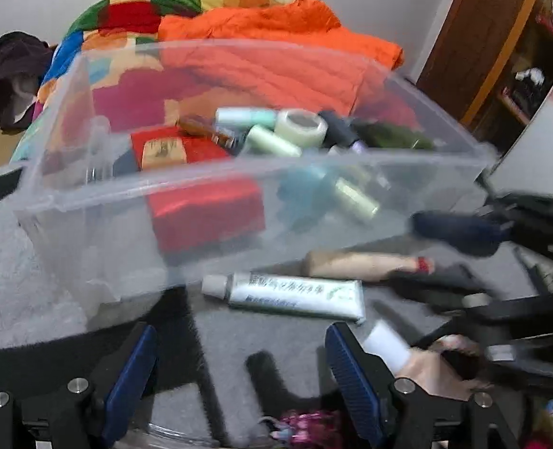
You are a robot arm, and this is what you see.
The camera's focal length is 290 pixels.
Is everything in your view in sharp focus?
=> No, the dark mechanical part on the right is blurred.
Can you tell if point [372, 64] is closer to the camera than the red box seen at [203, 206]?
=> No
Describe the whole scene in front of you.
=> A clear plastic container holding various small items, including something red, sits on a dark grey and black surface. In front of it lie a white and teal object and other small things, with dark gripper fingers showing at the bottom edge and another dark mechanical part blurred on the right. Bright orange fabric and a multicoloured cloth are behind the container.
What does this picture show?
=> It shows a robot gripper close to a clear plastic container of assorted small items, with more small objects lying on the surface in front of it.
